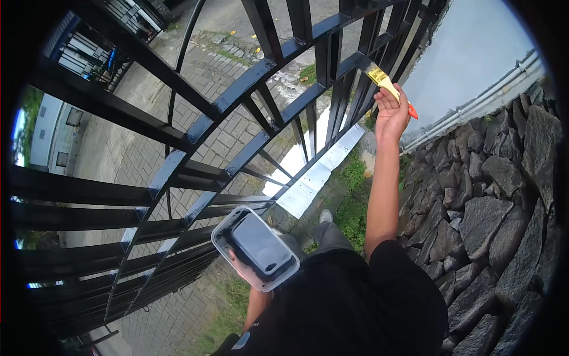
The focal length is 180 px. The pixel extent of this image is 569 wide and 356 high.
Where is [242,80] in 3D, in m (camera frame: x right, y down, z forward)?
(-0.079, -0.169, 0.263)

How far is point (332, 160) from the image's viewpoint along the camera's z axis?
140.1cm

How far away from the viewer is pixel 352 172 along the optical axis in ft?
4.55

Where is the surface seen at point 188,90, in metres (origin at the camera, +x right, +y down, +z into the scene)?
(-0.125, -0.114, 0.181)

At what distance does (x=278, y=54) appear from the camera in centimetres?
24.0

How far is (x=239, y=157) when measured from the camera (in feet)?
1.52

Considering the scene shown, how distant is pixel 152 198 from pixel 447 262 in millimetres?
814

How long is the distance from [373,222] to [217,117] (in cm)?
37.8

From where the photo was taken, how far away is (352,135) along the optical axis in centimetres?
138.3

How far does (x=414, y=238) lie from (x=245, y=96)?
847 mm

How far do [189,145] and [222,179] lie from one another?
0.22 m

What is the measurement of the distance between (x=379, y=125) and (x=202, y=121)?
1.196 feet

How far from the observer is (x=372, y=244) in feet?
1.22

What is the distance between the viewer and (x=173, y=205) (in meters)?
1.64

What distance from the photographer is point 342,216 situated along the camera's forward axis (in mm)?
1382

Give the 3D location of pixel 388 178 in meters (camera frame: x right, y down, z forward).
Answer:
(0.212, -0.009, 0.349)

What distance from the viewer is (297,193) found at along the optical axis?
1403 mm
